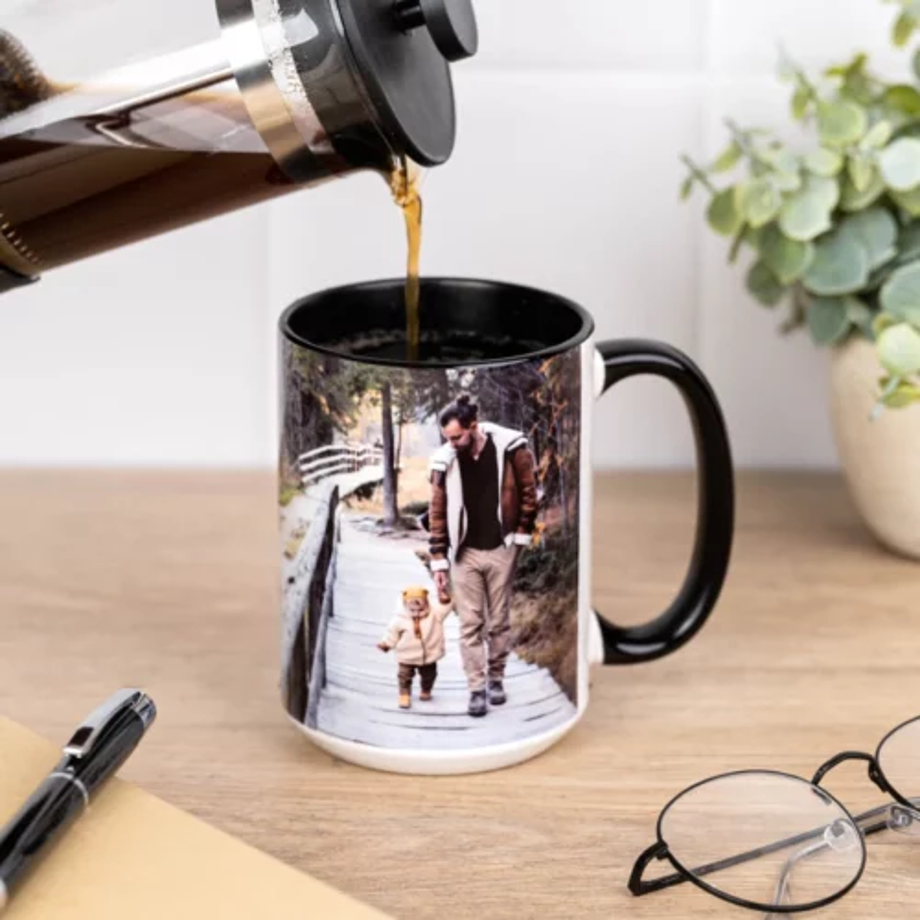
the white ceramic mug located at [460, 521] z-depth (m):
0.643
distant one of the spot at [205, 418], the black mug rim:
spot at [205, 418]
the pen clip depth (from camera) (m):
0.631
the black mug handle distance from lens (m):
0.701
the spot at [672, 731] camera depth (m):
0.698
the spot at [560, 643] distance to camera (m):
0.664
